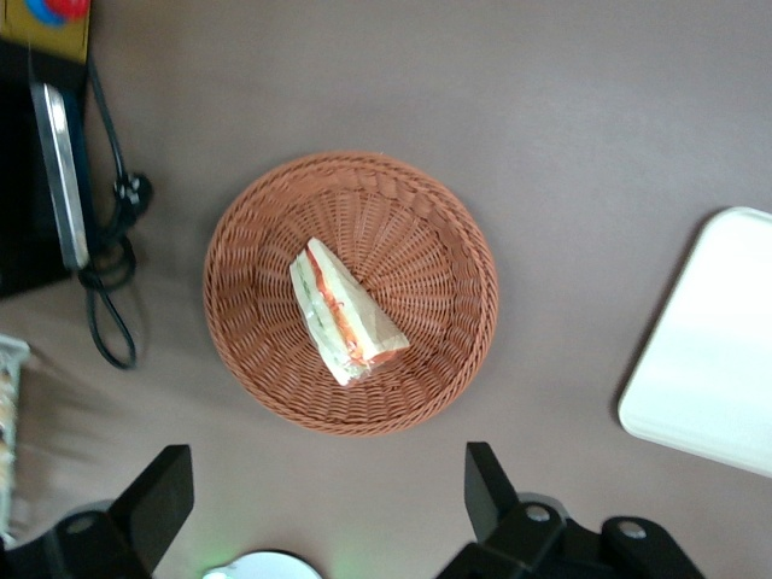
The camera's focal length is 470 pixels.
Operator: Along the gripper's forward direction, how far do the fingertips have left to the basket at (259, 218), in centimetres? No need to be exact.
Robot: around 32 centimetres
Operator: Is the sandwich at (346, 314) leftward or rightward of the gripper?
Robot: left
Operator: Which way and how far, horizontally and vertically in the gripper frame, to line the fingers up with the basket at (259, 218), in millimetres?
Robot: left 116 millimetres, then up 77 millimetres
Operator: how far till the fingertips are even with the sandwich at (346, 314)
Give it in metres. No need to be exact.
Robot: around 0.26 metres
